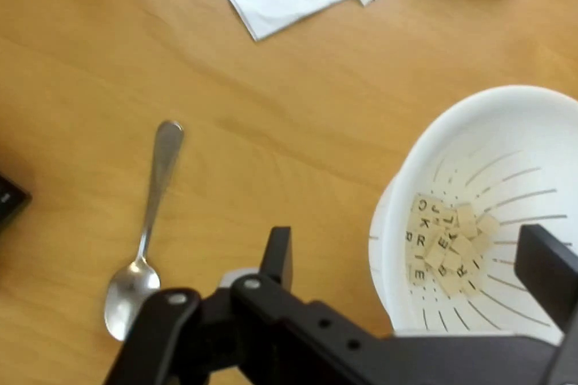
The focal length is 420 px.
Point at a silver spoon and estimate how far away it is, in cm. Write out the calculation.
Pixel: (135, 280)
Edge pixels: (117, 339), (182, 130)
Size in the image = sqrt((182 - 117)^2 + (339 - 130)^2) = 219 px
True size ≈ 18.7 cm
Depth = focal length * true size / size in the image = 420 * 18.7 / 219 = 35.9 cm
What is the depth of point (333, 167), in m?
0.439
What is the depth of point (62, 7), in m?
0.370
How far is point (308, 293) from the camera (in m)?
0.416
